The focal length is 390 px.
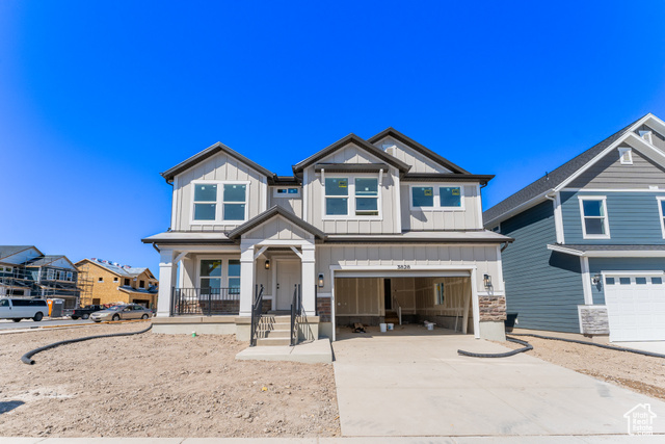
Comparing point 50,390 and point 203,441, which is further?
point 50,390

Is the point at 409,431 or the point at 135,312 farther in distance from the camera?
the point at 135,312

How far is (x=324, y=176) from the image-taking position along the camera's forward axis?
13312 millimetres

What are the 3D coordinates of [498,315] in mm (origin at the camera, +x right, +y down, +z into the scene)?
(5266, 2971, 12500)

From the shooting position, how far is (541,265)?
14.6 meters

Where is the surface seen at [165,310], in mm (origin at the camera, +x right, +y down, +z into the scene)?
(-5110, 2706, 12055)

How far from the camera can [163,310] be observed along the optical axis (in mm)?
12039

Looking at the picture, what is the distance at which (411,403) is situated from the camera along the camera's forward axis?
6.02 metres

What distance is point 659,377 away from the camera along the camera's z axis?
8180mm

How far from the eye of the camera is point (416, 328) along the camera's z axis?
15.9 meters

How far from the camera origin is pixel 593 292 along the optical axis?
12.8 meters

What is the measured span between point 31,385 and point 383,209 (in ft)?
32.5

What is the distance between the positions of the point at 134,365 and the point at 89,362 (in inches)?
42.3

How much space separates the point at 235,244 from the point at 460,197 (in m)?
7.96

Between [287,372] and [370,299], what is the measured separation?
9220mm

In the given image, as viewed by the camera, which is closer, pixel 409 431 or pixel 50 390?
pixel 409 431

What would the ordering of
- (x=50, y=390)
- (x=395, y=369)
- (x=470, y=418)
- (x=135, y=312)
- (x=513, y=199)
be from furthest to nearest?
1. (x=135, y=312)
2. (x=513, y=199)
3. (x=395, y=369)
4. (x=50, y=390)
5. (x=470, y=418)

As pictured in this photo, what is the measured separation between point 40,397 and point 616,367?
1138 centimetres

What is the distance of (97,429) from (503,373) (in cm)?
715

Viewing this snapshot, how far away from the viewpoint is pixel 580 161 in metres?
14.9

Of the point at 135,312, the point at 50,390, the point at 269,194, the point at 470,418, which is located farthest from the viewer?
the point at 135,312

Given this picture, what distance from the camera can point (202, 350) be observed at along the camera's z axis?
968cm

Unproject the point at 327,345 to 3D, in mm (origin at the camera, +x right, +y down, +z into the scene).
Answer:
(-119, 3150, 10023)
